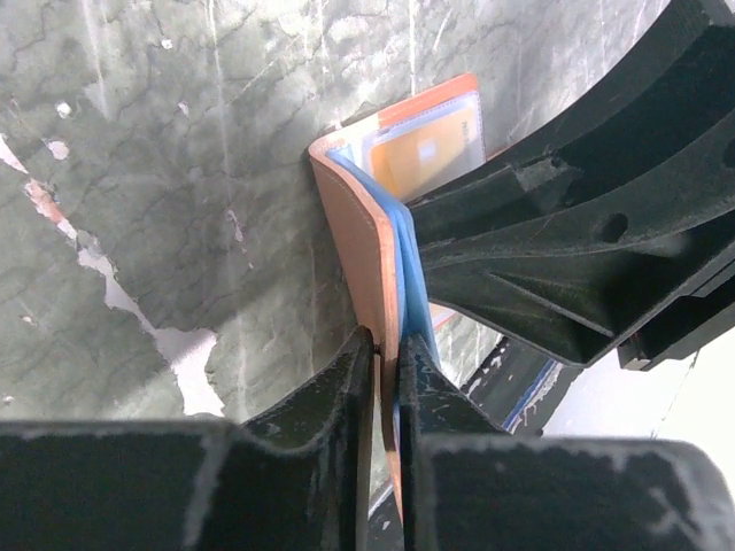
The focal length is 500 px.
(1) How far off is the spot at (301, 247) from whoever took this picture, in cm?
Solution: About 17.1 centimetres from the camera.
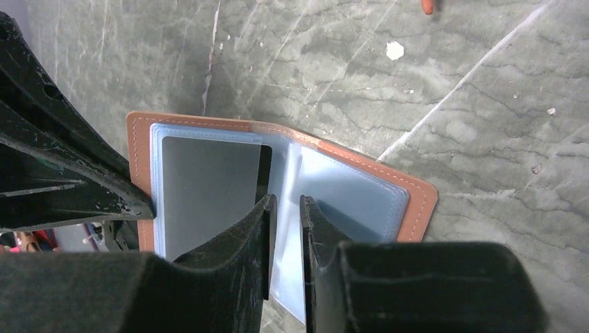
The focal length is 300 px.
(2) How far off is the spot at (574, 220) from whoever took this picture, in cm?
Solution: About 9.2 centimetres from the camera.
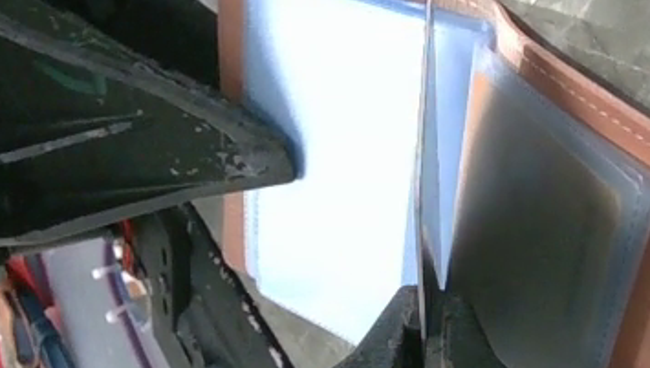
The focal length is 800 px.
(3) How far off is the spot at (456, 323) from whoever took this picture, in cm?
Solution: About 11.8 centimetres from the camera.
